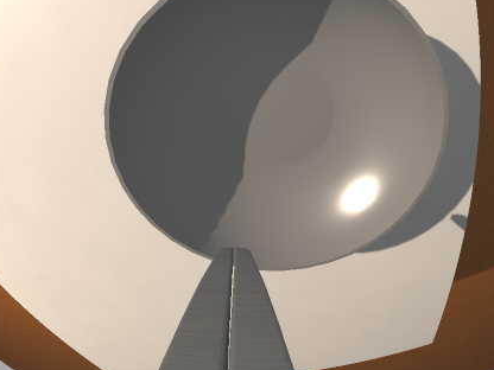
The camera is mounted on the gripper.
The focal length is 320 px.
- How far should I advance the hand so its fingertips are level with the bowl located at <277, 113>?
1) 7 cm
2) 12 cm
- 2
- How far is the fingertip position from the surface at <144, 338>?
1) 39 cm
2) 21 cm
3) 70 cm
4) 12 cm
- 1
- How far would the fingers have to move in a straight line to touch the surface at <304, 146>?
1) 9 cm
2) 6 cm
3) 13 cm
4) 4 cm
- 3
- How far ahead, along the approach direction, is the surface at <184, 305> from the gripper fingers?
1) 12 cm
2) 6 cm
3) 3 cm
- 1
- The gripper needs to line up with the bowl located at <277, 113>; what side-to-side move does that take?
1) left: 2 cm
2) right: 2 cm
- 2
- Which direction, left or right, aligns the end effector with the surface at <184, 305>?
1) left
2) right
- 1
